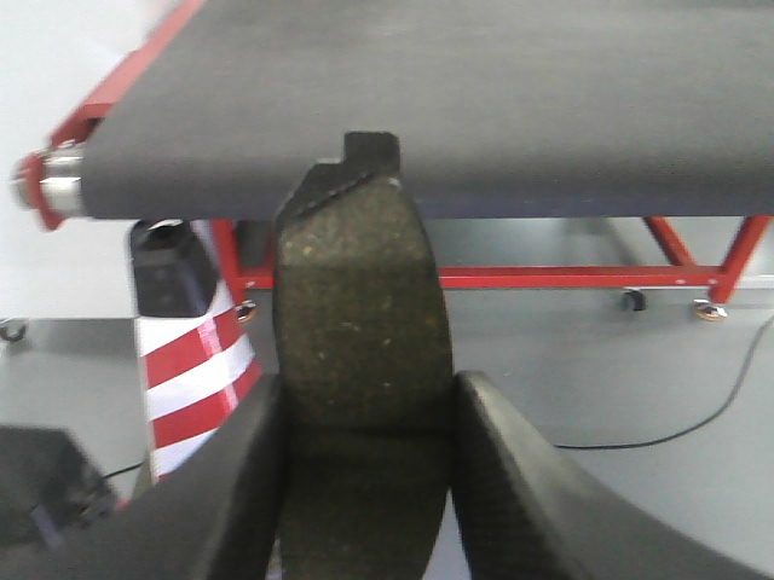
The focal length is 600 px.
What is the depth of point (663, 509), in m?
1.16
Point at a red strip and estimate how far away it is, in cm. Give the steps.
Position in the image: (191, 349)
Edges: (182, 334), (199, 364)
Apparent span = √((199 - 182)² + (364 - 334)²) = 34 px
Real span ≈ 5.6 cm
Depth = focal length · real span / apparent span = 600 · 5.6 / 34 = 98.8 cm
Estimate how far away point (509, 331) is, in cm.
156.0
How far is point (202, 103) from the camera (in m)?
0.82
